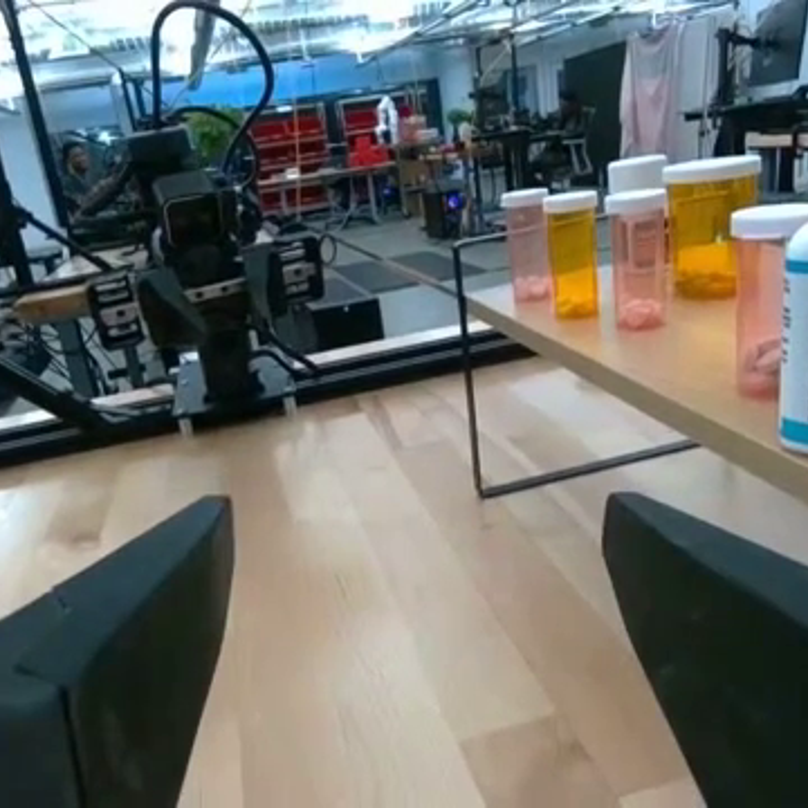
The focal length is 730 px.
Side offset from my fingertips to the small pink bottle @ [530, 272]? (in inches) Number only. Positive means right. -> 3.3
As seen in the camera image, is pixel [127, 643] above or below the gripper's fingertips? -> below
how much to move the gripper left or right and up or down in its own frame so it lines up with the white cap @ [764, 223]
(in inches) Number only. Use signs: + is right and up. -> (4.6, 1.1)
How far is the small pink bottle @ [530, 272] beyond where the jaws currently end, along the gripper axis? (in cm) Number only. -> 33.0
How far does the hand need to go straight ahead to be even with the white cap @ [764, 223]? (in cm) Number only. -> 14.1
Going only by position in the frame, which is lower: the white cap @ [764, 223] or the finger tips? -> the finger tips
